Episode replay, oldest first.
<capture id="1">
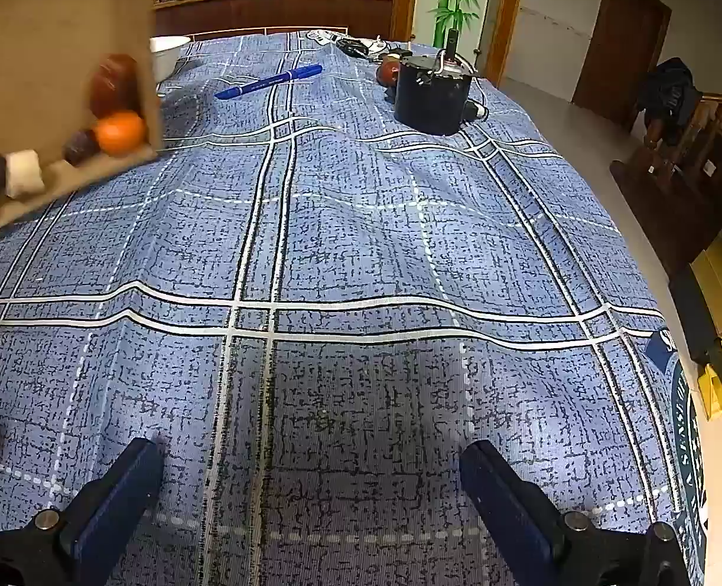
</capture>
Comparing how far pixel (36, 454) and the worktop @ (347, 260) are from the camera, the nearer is pixel (36, 454).
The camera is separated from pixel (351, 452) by 10.9 centimeters.
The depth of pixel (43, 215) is 17.3 centimeters.
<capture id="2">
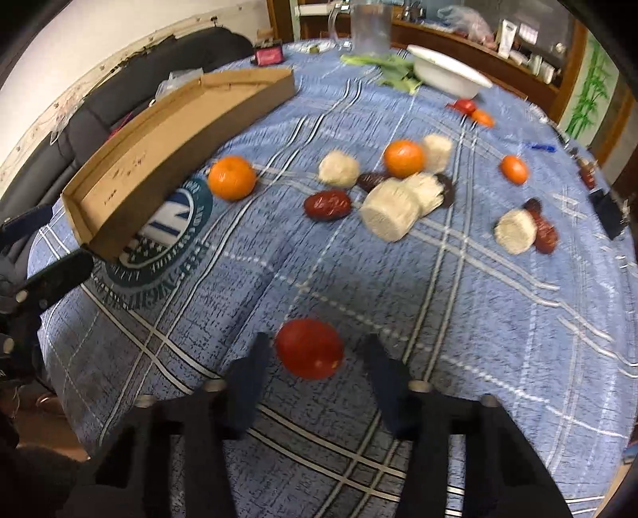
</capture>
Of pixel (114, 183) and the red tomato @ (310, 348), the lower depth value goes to the red tomato @ (310, 348).
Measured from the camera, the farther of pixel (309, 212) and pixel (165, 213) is pixel (165, 213).
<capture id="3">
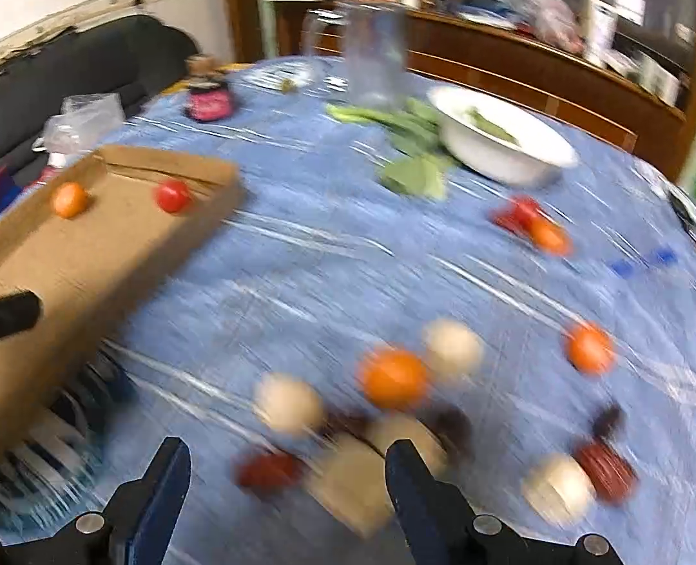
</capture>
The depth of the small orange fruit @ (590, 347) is 21.2 centimeters.
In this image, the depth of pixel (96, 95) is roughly 78.1 centimeters.
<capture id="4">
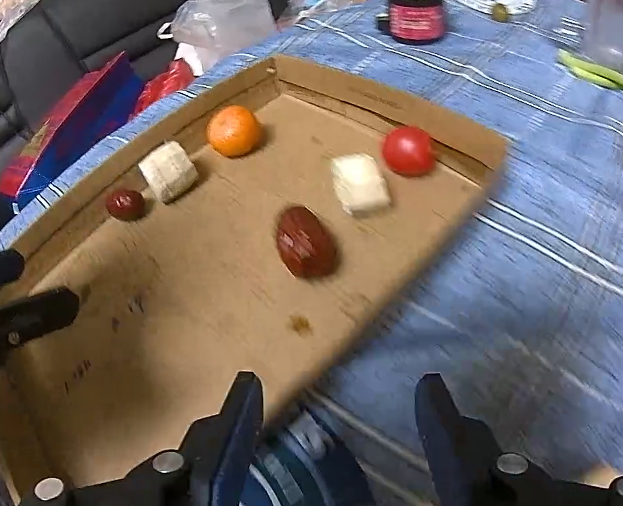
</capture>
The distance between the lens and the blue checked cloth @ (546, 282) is 19.2 centimeters.
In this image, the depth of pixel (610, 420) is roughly 14.2 centimeters.
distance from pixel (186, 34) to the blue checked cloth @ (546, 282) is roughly 74.5 centimeters
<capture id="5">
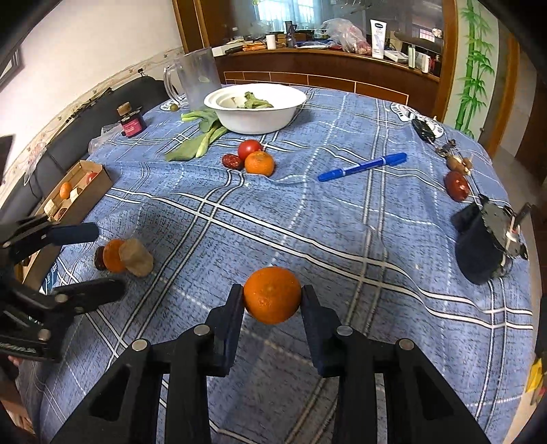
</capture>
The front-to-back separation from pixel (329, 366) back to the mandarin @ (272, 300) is 4.1 centimeters.
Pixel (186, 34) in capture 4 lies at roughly 68.4 centimeters from the camera.
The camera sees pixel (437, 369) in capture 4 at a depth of 17.4 centimeters.
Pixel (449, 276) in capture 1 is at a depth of 16.4 centimeters.
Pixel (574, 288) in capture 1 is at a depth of 16.1 centimeters.
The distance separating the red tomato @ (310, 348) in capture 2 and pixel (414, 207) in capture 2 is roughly 10.2 centimeters.
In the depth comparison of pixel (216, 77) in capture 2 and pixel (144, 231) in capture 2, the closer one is pixel (144, 231) in capture 2.
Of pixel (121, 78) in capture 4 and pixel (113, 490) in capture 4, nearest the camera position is pixel (113, 490) in capture 4.
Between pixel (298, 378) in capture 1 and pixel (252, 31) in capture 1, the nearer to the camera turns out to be pixel (298, 378) in capture 1.
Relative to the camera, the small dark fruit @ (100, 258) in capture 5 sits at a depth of 16.9 centimeters.
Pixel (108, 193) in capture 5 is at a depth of 26.4 centimeters.
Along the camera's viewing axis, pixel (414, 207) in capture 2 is 13.7 centimeters out.
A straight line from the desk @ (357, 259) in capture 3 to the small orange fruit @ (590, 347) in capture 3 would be 16.8 centimeters long.
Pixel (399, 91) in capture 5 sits 50.2 centimeters from the camera.
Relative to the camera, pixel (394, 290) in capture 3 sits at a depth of 25.6 centimeters.
